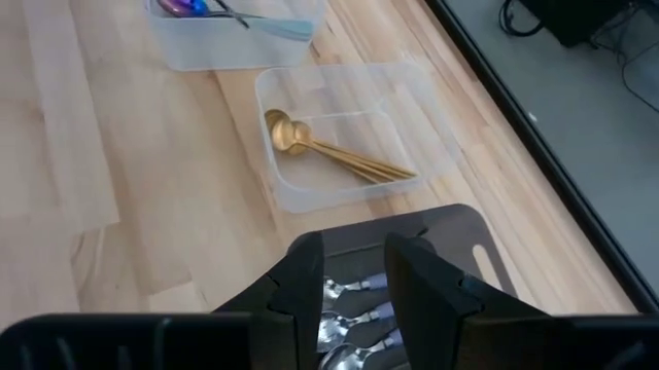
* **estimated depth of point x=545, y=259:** 424 mm
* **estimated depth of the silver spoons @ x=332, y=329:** 315 mm
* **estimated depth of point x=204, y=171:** 366 mm
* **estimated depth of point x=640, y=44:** 2169 mm
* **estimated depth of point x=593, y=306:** 410 mm
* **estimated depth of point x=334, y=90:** 458 mm
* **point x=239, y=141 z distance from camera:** 391 mm
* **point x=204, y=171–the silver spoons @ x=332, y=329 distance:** 212 mm
